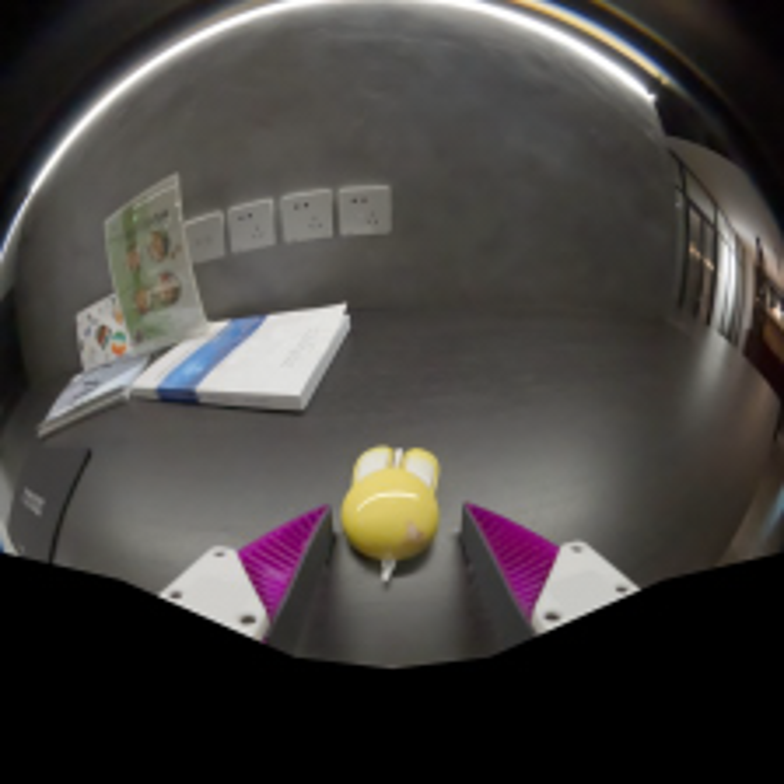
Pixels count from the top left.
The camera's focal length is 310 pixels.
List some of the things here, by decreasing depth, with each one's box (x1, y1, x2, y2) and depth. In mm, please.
- white wall socket: [340, 186, 392, 234]; 462 mm
- white wall socket: [280, 189, 332, 242]; 451 mm
- white wall socket: [228, 200, 276, 252]; 443 mm
- white wall socket: [186, 214, 228, 262]; 432 mm
- white booklet: [133, 304, 350, 410]; 349 mm
- yellow computer mouse: [343, 444, 441, 581]; 164 mm

